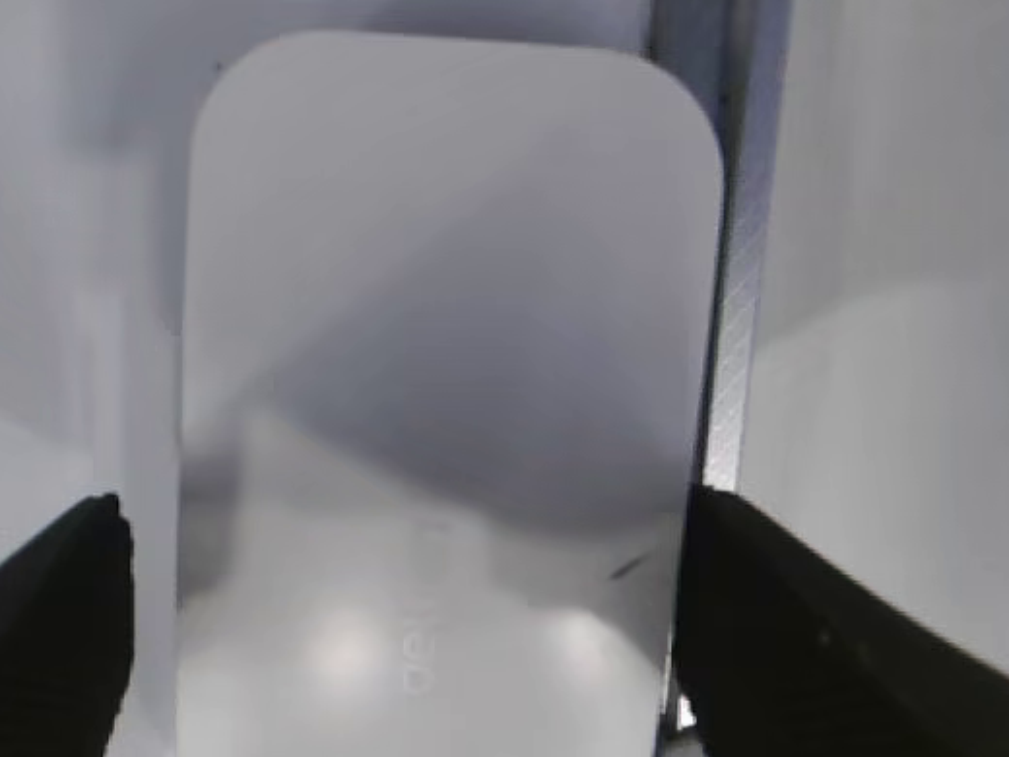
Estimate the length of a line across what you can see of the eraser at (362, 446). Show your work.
Physical size ≈ 6.1 cm
Edge pixels: (182, 439), (690, 460)
Size in pixels = sqrt((690 - 182)^2 + (460 - 439)^2) = 508 px
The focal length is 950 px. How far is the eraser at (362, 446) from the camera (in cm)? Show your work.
Depth = focal length * physical size / size in pixels = 950 * 6.1 / 508 = 11.4 cm
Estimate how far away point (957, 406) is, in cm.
14.6
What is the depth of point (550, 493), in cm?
11.4
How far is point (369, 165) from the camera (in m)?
0.11
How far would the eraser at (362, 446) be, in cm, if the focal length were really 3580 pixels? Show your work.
Depth = focal length * physical size / size in pixels = 3580 * 6.1 / 508 = 43.0 cm
